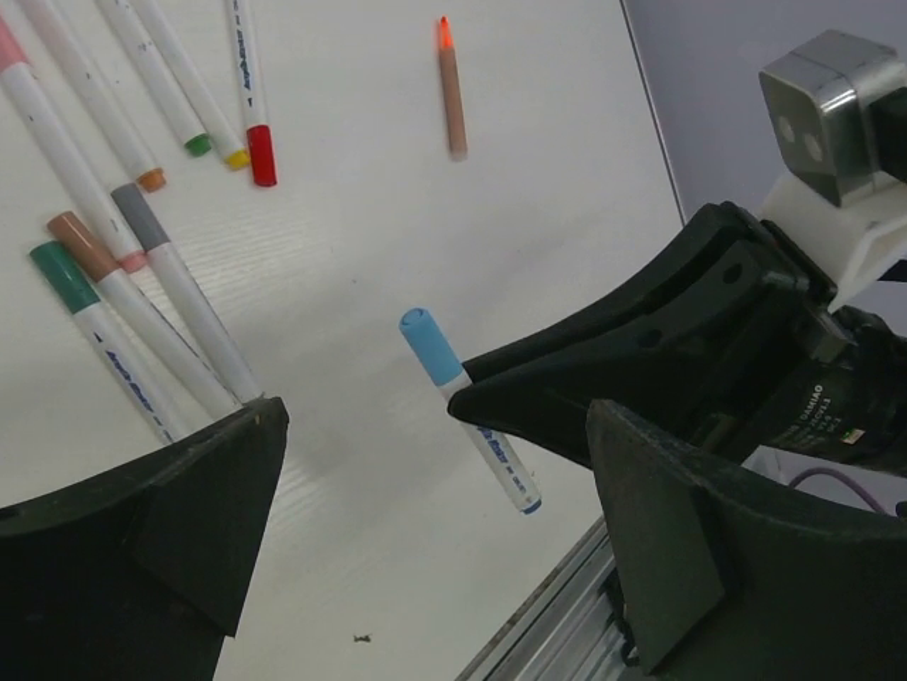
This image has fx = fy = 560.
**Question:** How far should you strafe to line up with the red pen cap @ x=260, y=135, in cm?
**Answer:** 9.9 cm left.

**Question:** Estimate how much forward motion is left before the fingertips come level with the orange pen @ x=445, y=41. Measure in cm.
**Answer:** 34.0 cm.

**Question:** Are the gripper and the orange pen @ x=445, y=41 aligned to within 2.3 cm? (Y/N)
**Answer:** N.

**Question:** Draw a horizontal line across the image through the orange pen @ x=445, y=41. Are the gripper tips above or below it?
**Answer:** Below.

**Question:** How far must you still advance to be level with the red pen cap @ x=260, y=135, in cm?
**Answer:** 19.2 cm.

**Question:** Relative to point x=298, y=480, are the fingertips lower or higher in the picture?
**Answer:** Higher.

